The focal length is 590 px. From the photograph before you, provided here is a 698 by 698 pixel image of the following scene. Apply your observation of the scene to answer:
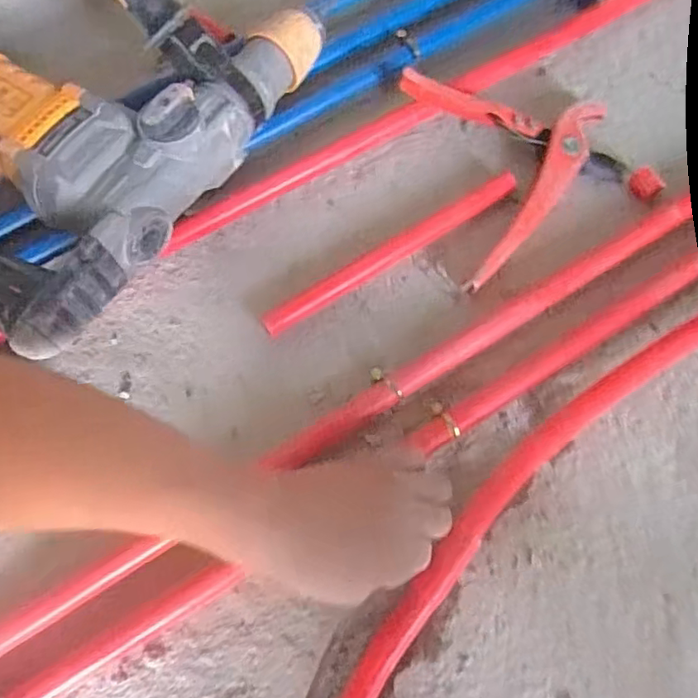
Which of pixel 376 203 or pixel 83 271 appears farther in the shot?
pixel 376 203

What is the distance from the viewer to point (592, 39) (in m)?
0.556

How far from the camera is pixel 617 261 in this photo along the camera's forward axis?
1.566 feet

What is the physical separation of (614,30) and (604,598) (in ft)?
1.645

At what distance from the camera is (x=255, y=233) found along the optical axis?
511mm

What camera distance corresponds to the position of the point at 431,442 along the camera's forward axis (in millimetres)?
428

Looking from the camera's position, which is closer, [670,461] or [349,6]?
[670,461]

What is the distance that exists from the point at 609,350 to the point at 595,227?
0.380 ft

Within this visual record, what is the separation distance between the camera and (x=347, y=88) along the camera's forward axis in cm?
54.6

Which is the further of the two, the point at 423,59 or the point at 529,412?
the point at 423,59

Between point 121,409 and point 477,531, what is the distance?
239 millimetres

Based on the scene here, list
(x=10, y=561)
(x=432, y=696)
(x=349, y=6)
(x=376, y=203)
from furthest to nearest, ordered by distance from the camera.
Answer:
(x=349, y=6), (x=376, y=203), (x=10, y=561), (x=432, y=696)

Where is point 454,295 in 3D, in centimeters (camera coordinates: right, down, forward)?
(8.5, -4.3, 47.7)

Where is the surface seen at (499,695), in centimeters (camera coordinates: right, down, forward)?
(9.8, 22.6, 38.4)

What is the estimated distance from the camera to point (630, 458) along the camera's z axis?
0.431 metres

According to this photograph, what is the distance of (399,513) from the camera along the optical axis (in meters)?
0.361

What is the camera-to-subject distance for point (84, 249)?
0.401 metres

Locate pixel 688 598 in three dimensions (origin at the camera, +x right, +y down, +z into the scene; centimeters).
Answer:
(23.0, 16.9, 40.0)

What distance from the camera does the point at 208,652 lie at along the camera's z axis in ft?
1.307

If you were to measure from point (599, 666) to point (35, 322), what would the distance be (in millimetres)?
437

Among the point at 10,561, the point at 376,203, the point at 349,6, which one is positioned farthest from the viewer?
the point at 349,6

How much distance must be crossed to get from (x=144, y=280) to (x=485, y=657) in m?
0.388

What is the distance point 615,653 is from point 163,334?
40.3 cm
